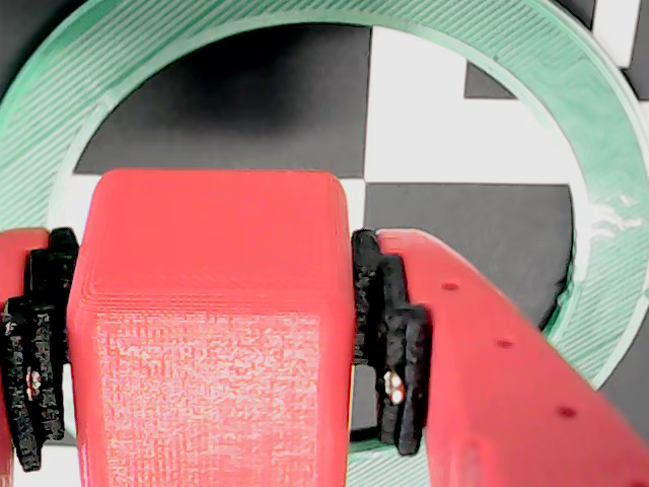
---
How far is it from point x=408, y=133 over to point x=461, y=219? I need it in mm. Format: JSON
{"answer_mm": 11}
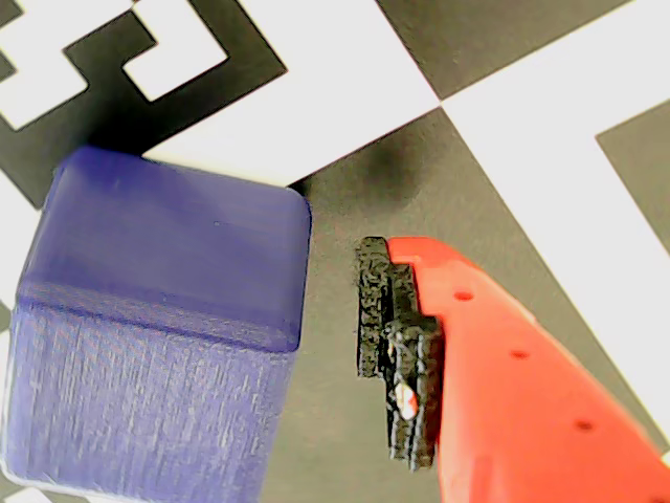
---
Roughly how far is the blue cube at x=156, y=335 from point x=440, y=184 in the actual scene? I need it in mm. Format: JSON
{"answer_mm": 71}
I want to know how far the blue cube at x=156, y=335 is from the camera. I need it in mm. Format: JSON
{"answer_mm": 95}
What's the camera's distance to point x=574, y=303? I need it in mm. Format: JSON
{"answer_mm": 158}
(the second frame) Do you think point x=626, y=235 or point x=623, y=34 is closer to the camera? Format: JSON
{"answer": "point x=623, y=34"}
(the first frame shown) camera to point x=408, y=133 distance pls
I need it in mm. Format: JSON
{"answer_mm": 64}
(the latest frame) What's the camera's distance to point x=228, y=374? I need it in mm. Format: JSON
{"answer_mm": 98}
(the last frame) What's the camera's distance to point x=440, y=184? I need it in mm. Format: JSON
{"answer_mm": 143}
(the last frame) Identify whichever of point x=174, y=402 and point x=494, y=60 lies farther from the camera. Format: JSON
{"answer": "point x=494, y=60"}
